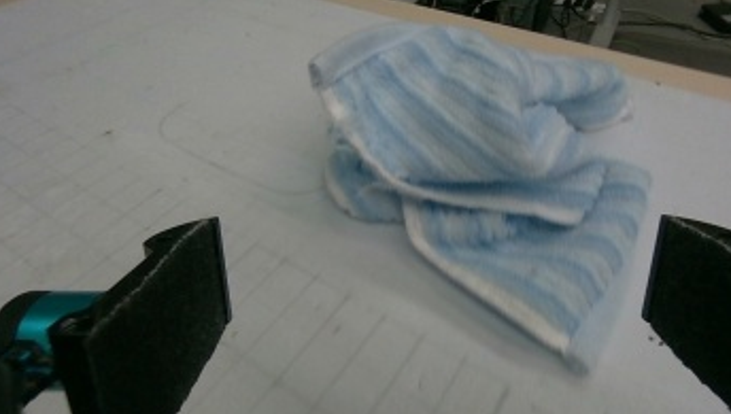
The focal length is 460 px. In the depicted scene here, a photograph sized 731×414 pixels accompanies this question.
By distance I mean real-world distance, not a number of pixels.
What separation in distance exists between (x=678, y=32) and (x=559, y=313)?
2.041 meters

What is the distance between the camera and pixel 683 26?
5.807ft

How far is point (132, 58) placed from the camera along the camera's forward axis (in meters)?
0.389

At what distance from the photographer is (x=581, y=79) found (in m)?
0.249

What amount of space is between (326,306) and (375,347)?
3.0cm

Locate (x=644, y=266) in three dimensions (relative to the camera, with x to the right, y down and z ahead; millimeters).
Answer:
(131, 28, 209)

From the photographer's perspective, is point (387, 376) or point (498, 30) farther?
point (498, 30)

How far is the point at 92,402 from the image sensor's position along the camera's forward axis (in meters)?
0.057

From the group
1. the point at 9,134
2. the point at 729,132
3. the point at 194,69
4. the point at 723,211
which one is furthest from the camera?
the point at 194,69

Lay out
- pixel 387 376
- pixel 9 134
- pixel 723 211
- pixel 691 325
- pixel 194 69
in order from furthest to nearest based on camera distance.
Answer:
pixel 194 69 > pixel 9 134 > pixel 723 211 > pixel 387 376 > pixel 691 325

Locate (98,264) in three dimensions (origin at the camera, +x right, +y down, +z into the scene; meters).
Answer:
(-0.131, 0.028, 0.232)

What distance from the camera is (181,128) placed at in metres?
0.312

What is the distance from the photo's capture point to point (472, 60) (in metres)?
0.220

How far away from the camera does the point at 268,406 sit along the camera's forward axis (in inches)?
6.93

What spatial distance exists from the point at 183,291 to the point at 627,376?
0.566 ft

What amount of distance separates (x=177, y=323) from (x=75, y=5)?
53.2cm

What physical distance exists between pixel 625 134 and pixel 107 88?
36.6 centimetres

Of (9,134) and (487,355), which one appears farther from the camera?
(9,134)

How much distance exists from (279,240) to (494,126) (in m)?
0.118

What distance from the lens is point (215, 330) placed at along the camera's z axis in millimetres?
88

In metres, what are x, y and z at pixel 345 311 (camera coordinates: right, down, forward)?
(-0.009, 0.046, 0.204)

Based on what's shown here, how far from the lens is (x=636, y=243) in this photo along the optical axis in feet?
0.721
